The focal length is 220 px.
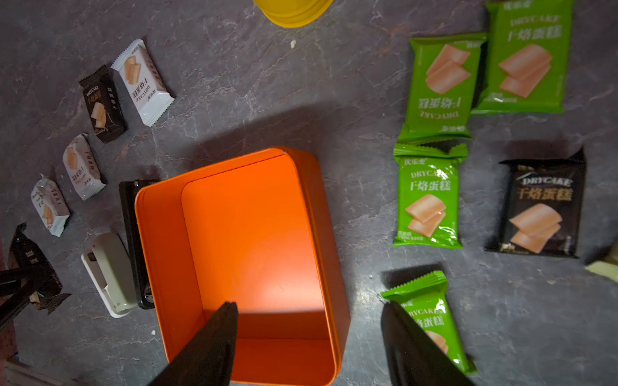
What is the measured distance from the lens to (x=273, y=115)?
234 mm

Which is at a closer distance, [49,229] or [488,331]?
[488,331]

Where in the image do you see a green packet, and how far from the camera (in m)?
(428,315), 0.190 m

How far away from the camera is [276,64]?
22.8cm

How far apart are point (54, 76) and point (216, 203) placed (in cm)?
35.7

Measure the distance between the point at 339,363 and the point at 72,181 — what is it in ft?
1.409

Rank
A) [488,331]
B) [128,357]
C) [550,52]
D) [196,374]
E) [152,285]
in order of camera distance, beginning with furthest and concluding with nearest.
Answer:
[128,357] > [152,285] > [488,331] > [550,52] > [196,374]

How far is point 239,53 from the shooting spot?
0.788ft

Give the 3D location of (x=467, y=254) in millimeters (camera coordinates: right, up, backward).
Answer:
(134, -48, -191)

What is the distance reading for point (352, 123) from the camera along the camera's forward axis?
21.0cm

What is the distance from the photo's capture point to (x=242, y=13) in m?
0.235

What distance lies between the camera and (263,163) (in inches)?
9.43

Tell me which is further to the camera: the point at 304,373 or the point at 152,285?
the point at 152,285

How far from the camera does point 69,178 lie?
1.170 feet

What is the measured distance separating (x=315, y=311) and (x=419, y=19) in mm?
269

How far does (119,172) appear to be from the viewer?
317mm

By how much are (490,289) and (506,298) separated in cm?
1.2

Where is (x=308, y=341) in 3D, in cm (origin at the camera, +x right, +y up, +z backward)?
(0.0, -14.4, -23.6)
